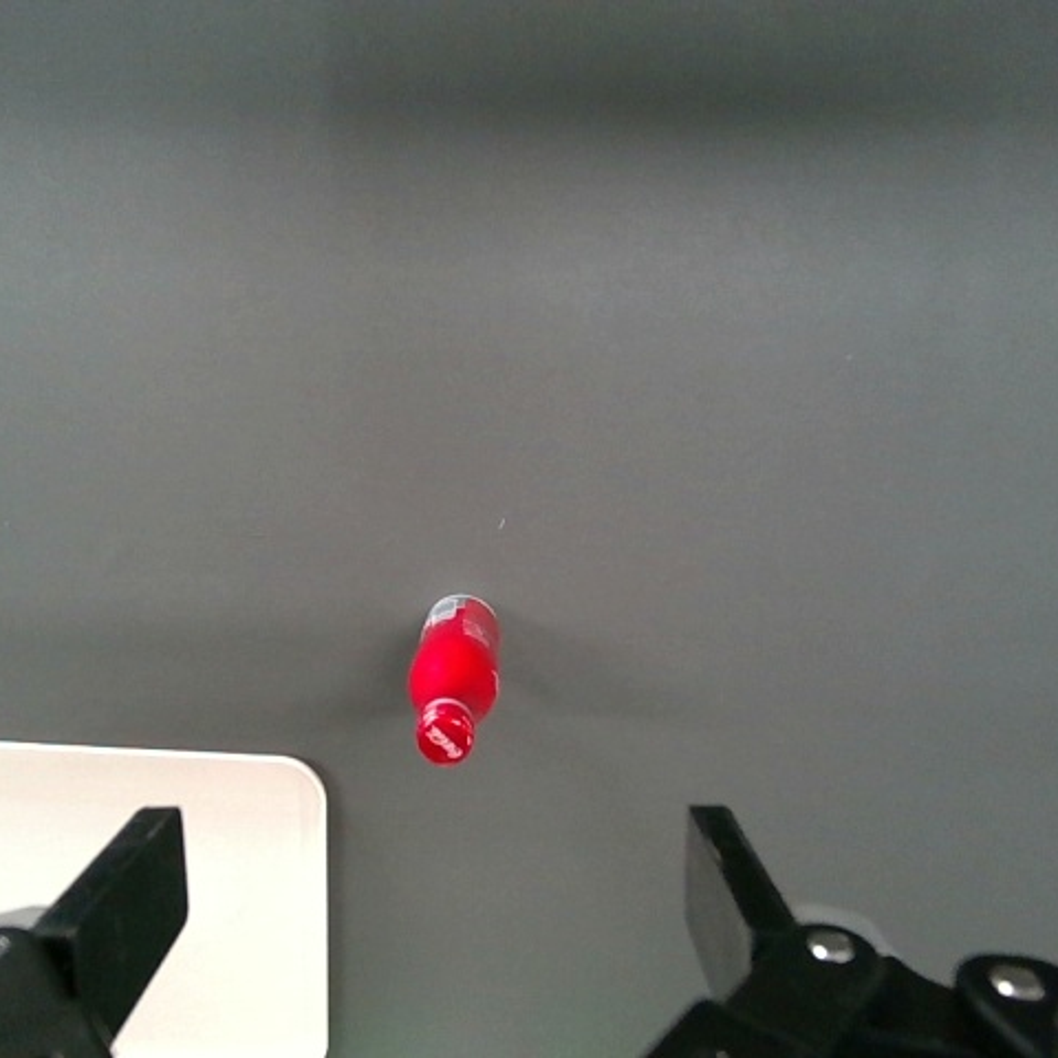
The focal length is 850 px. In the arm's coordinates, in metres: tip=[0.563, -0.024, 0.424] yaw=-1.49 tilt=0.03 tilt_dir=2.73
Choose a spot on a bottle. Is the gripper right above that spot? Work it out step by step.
Bottle: at (450, 673)
Spot straight below the gripper: (478, 507)
Error right in the image ≈ -0.014 m
Error up in the image ≈ -0.072 m
Image right, in the arm's axes = (cos(yaw), sin(yaw)) = (cos(-1.49), sin(-1.49)) = (0.081, -0.997)
Image up, in the arm's axes = (-sin(yaw), cos(yaw)) = (0.997, 0.081)
Move = error right × image right + error up × image up = -0.014 × (0.081, -0.997) + (-0.072) × (0.997, 0.081) = (-0.073, 0.008) m
Target = tip + move = (0.563, -0.024) + (-0.073, 0.008) = (0.490, -0.016) m
Length of the move = √((-0.073)² + 0.008²) = 0.073 m
Lined up (within 0.02 m)? 0.073 ≥ 0.02, so no
